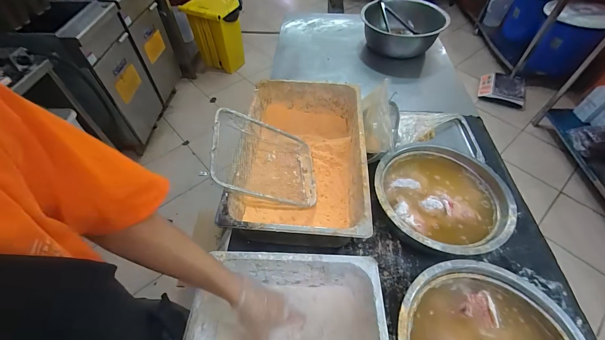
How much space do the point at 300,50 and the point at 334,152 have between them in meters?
0.75

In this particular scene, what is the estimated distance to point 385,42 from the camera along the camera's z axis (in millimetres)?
1169

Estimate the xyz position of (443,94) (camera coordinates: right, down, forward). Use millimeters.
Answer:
(742, -396, 1436)

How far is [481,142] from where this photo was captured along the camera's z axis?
0.90 metres

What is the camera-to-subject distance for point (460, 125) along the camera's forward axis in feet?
3.09

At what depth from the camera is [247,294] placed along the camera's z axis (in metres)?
0.41

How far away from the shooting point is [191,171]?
1846mm

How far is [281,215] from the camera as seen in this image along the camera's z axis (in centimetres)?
72.5

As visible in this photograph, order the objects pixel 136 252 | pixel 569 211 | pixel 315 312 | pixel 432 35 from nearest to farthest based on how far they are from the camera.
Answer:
pixel 136 252 → pixel 315 312 → pixel 432 35 → pixel 569 211

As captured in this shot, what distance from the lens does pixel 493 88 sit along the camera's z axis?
7.387 feet

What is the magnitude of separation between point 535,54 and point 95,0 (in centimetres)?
298.6

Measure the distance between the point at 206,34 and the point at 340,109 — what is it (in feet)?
6.41

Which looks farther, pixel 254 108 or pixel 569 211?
pixel 569 211

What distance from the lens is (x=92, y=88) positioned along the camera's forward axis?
132.4 cm

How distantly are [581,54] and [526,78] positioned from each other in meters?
0.33

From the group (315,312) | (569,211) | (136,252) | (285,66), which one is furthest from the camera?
(569,211)

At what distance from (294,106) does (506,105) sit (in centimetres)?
217.2

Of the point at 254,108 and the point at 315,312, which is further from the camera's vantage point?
the point at 254,108

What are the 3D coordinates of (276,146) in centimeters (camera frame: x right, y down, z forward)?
(-8.0, -7.2, 82.9)

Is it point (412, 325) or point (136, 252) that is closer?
point (136, 252)

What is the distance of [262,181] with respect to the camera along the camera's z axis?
76.1 cm

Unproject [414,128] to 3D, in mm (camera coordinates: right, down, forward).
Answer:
(368, -136, 898)

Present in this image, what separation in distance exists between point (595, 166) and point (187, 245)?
2.36 metres
